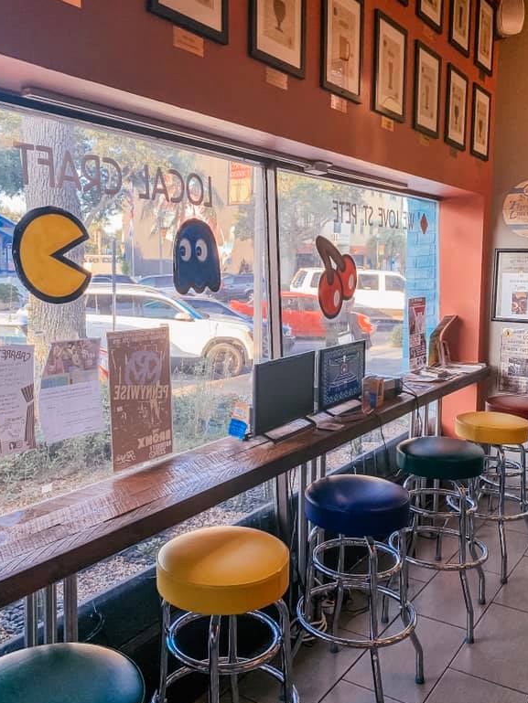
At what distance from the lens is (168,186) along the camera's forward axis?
2.03 m

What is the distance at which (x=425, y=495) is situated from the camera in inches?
154

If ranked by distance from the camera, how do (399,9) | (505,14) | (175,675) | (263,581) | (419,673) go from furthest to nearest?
(505,14) → (399,9) → (419,673) → (175,675) → (263,581)

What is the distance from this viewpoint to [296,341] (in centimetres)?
272

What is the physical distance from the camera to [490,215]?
3975 mm

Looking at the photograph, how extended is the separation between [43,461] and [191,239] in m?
0.85

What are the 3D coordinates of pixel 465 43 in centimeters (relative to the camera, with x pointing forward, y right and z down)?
(340, 105, -161)

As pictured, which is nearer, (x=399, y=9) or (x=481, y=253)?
(x=399, y=9)

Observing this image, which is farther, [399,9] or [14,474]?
[399,9]

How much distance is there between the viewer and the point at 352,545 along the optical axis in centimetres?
275

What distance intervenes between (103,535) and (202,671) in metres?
0.51

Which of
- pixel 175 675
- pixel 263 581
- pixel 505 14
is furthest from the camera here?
pixel 505 14

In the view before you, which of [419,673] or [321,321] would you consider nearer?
[419,673]

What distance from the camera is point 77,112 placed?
1.70 meters

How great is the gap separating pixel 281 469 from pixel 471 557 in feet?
5.21

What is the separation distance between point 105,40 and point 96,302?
2.20 feet

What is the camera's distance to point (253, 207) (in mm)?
2455

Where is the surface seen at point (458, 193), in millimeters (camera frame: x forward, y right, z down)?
(3759, 1128, -916)

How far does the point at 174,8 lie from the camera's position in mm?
1683

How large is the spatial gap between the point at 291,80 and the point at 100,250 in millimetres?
905

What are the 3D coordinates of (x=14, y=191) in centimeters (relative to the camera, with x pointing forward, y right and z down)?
(158, -61, -39)

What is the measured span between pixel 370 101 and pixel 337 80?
298mm

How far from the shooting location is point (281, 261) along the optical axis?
2.60 metres
